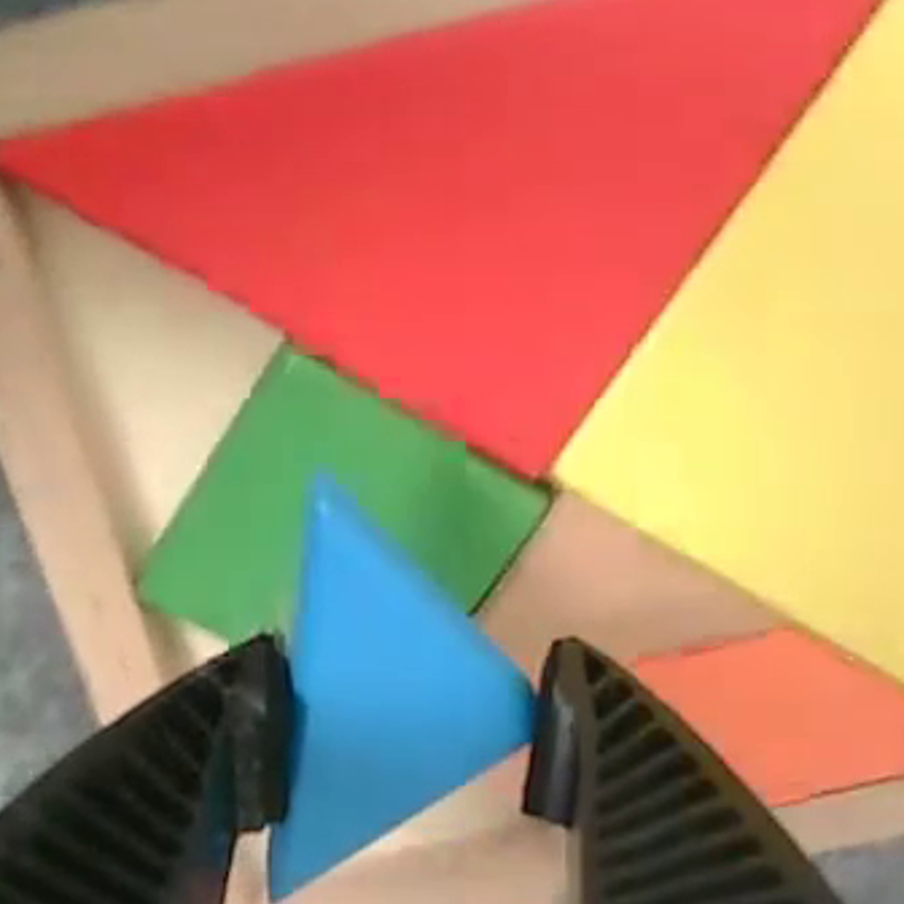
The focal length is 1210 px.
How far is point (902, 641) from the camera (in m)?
0.147
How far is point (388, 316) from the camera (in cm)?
12.7
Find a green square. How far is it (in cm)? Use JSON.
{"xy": [221, 571], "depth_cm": 13.8}
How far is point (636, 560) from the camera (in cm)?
14.0
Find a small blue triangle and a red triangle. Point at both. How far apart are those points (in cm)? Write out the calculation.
Small blue triangle: at (412, 700), depth ≈ 11.5 cm
Red triangle: at (466, 208), depth ≈ 12.4 cm
Gap across the image ≈ 4.9 cm
Depth gap = 12.4 - 11.5 = 0.9 cm
Distance = sqrt(gap across the image^2 + depth gap^2) = sqrt(4.9^2 + 0.9^2) = 5.0 cm
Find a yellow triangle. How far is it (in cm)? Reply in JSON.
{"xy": [795, 423], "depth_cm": 13.5}
